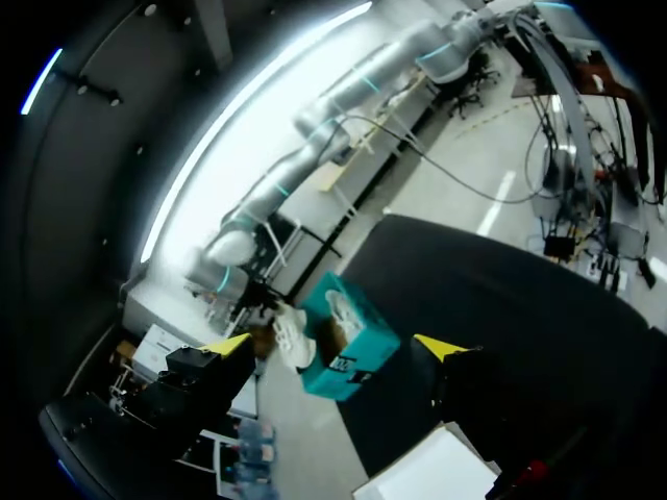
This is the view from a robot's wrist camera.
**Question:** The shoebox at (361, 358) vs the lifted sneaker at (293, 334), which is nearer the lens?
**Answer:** The shoebox

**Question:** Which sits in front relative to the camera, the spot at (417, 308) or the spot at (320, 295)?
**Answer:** The spot at (417, 308)

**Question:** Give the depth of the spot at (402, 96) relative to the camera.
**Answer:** 250.2 cm

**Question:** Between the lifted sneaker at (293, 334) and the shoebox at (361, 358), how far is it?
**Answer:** 23.0 cm

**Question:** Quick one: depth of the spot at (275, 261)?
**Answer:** 291.5 cm

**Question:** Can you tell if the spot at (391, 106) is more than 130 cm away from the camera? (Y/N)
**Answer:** Y

